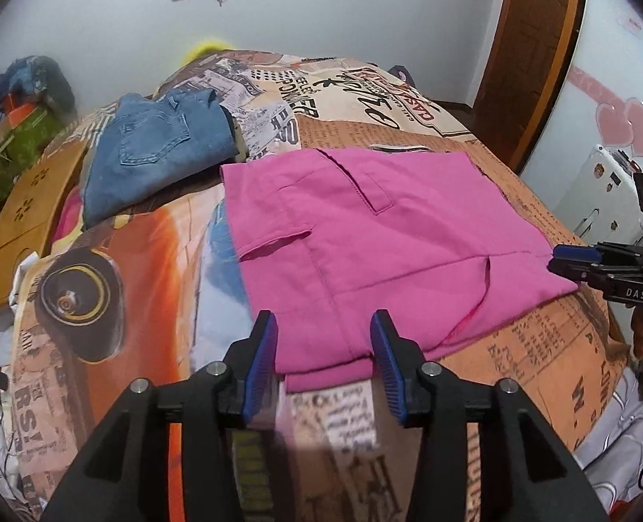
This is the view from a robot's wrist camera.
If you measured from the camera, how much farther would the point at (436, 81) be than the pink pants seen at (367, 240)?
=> The gap is 149.9 centimetres.
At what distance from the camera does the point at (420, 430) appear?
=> Maybe 9.8 centimetres.
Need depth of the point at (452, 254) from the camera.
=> Its depth is about 14.8 centimetres.
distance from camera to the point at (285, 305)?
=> It's about 13.7 centimetres away.
